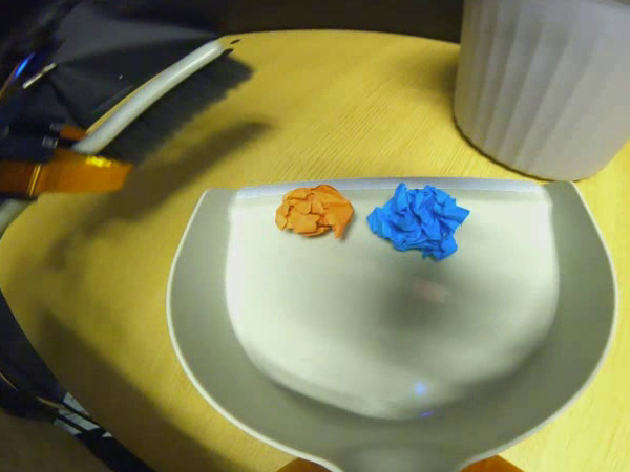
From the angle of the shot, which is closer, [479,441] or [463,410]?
[479,441]

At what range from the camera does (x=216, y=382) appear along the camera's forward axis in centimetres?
12.6

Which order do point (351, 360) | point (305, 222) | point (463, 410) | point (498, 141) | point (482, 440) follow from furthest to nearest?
1. point (498, 141)
2. point (305, 222)
3. point (351, 360)
4. point (463, 410)
5. point (482, 440)

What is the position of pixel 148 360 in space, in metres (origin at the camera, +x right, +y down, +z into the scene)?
(-0.144, 0.105, 0.236)

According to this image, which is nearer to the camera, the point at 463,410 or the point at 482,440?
the point at 482,440

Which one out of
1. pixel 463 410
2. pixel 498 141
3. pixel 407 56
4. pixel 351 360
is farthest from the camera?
pixel 407 56

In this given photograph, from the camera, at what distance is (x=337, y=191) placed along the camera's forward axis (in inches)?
7.48

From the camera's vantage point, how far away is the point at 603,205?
21.8 centimetres

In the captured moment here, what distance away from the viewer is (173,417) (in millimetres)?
204

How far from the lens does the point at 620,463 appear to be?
0.102m

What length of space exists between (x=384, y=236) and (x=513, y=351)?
0.094 meters

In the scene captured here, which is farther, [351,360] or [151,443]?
[151,443]

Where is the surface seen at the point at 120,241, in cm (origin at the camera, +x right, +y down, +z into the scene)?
(-21.4, -0.3, 32.2)

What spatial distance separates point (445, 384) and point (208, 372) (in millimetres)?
108

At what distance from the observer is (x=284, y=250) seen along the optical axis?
0.190 metres

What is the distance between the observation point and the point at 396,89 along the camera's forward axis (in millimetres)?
362

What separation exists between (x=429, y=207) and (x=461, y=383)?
102 millimetres

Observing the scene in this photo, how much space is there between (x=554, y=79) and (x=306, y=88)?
0.306 meters

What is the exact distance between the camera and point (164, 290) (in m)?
0.269

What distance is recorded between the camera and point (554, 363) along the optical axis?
10.5cm

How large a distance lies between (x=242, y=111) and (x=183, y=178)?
127 millimetres

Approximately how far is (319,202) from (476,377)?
13.0 centimetres

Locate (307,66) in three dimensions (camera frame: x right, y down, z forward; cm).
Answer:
(-2.9, -28.4, 44.0)
